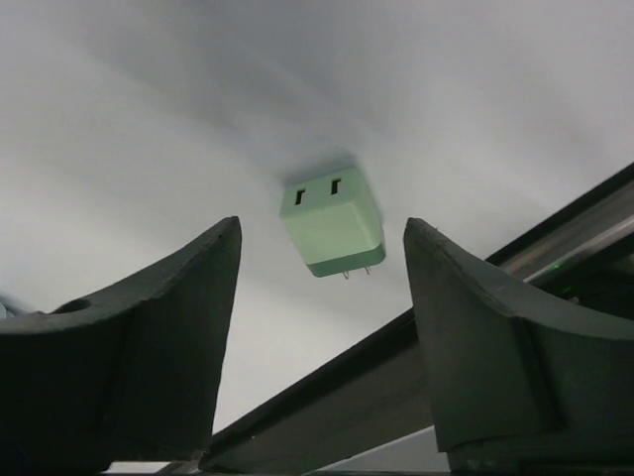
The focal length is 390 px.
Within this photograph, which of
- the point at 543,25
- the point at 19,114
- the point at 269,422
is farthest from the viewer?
the point at 269,422

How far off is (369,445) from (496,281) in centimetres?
39.4

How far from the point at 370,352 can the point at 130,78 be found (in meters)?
0.24

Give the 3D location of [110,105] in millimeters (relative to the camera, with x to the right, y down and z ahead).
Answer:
(-91, -58, 166)

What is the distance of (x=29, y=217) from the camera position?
0.684 feet

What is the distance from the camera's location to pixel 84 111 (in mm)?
167

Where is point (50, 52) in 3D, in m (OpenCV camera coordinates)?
(-0.107, -0.074, 0.151)

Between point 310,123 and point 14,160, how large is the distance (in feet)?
0.47

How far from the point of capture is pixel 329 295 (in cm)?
25.1

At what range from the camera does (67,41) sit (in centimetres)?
14.8

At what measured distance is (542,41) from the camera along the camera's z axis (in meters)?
0.15

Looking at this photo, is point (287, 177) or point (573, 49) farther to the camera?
point (287, 177)

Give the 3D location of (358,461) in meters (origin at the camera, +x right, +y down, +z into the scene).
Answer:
(0.043, 0.260, 0.452)

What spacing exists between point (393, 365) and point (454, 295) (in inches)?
9.15

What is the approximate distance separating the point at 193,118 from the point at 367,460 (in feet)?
1.41

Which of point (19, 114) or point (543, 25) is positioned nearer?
point (543, 25)

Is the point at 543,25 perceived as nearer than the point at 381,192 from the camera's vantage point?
Yes

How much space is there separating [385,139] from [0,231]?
21.8cm

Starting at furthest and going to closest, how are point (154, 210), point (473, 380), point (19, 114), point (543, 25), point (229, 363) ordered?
point (229, 363)
point (154, 210)
point (19, 114)
point (543, 25)
point (473, 380)

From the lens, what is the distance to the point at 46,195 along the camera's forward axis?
19.8 cm

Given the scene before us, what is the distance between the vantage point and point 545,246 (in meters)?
0.22

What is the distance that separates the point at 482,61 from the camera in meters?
0.15

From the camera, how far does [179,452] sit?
0.09m
